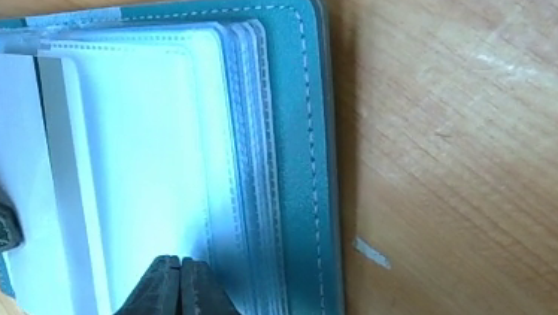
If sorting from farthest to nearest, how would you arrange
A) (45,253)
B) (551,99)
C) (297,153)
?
(45,253) > (297,153) > (551,99)

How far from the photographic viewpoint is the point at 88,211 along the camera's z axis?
0.17m

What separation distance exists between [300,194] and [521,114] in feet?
0.14

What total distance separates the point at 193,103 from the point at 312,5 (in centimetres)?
3.2

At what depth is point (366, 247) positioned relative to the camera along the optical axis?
0.432 feet

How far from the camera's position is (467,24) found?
0.362ft

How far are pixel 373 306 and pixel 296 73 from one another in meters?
0.05

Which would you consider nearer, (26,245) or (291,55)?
(291,55)

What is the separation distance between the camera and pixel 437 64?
115 mm

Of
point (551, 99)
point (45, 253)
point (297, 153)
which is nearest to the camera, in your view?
point (551, 99)

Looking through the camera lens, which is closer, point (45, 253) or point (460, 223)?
point (460, 223)

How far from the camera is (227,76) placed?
0.13 metres

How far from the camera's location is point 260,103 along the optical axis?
12.7 cm

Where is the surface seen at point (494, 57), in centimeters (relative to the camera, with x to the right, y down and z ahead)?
(3.4, -1.6, 10.9)

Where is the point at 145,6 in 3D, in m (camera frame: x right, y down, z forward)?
(-0.031, -0.035, 0.149)

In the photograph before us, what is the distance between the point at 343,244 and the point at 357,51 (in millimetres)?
39

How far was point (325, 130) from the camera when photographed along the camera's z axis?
123 mm

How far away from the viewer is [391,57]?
12.0 centimetres

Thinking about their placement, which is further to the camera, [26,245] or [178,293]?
[26,245]

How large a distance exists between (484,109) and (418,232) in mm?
26

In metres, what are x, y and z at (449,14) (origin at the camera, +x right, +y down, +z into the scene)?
(0.028, -0.023, 0.112)

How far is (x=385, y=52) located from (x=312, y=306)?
5.3 centimetres

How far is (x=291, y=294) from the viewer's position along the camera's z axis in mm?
136
